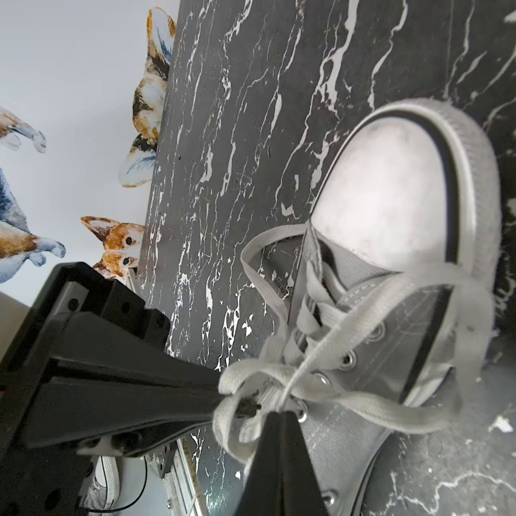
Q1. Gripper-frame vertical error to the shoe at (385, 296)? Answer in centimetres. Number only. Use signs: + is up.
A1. 3.8

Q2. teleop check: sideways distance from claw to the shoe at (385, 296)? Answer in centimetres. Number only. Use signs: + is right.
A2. 2.7

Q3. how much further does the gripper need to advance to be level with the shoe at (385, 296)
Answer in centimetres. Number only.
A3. 1.5

